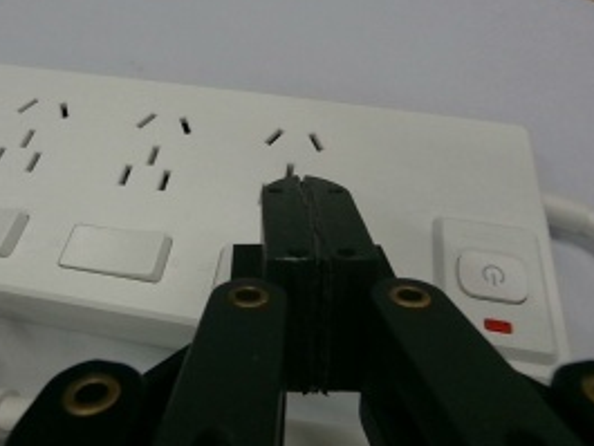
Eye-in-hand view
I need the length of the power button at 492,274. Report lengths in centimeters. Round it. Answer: 2 centimeters.
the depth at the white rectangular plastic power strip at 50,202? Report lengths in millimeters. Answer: 146 millimeters.
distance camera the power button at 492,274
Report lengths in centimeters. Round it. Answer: 13 centimeters.
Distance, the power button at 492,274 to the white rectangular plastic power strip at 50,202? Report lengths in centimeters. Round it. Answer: 13 centimeters.
